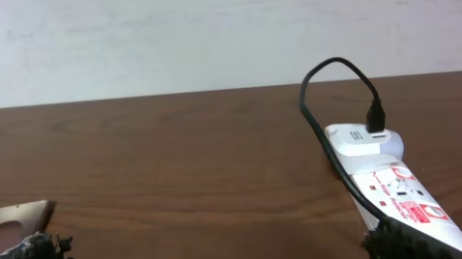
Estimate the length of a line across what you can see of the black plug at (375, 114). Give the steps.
Real span ≈ 3.3 cm
Opposite edges: (375, 100), (375, 131)
Span in pixels = 131 - 100 = 31 px
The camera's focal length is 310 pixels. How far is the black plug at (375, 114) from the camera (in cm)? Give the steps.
Depth = focal length * real span / span in pixels = 310 * 3.3 / 31 = 33.0 cm
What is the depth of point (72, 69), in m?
0.605
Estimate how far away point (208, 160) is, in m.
0.415
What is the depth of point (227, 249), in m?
0.291
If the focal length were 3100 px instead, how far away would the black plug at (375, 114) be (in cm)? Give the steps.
Depth = focal length * real span / span in pixels = 3100 * 3.3 / 31 = 330.0 cm
